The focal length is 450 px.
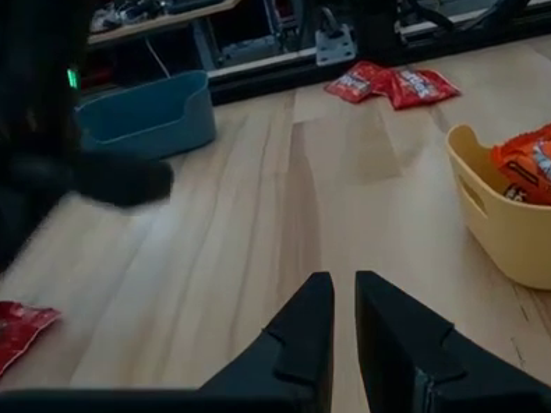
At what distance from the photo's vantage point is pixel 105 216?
417 mm

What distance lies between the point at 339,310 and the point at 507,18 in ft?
1.527

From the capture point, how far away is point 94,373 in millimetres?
257

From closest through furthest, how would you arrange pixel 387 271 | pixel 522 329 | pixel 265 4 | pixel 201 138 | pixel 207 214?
pixel 522 329 < pixel 387 271 < pixel 207 214 < pixel 201 138 < pixel 265 4

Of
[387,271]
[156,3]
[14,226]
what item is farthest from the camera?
[156,3]

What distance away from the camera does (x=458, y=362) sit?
2.42 inches

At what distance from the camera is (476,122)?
15.32 inches

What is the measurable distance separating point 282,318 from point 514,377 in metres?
0.037

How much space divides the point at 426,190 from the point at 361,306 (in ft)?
0.815

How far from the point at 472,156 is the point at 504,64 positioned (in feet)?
0.929

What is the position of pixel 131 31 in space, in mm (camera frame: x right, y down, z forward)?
(-693, -847, 2228)

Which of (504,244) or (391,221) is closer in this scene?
(504,244)

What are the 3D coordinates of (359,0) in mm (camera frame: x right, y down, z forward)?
(99, -242, 531)

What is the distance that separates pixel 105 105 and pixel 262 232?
0.314m

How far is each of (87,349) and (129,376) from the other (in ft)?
0.141

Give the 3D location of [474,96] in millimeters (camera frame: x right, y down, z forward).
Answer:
(194, -106, 431)

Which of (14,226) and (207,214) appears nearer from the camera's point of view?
(14,226)

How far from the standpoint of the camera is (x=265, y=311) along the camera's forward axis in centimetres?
26.2

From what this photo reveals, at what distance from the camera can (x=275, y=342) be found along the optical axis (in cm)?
7.0

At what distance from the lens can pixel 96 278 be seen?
33.7 cm

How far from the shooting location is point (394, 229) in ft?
0.963

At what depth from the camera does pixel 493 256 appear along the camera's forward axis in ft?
0.758

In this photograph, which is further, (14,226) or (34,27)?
(14,226)
